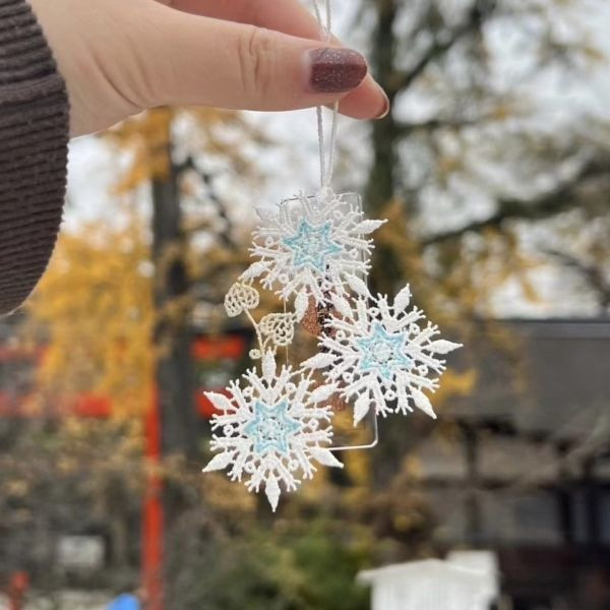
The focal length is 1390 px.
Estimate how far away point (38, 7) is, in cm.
32.0
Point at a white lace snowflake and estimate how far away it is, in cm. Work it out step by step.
Position in the image: (272, 430)
Edge pixels: (248, 489), (297, 371)
Span in the image = √((297 − 248)² + (489 − 371)²) = 128 px
True span ≈ 3.4 cm
Depth = focal length × true span ÷ span in the image = 1390 × 3.4 ÷ 128 = 36.9 cm
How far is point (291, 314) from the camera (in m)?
0.39
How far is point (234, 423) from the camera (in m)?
0.37
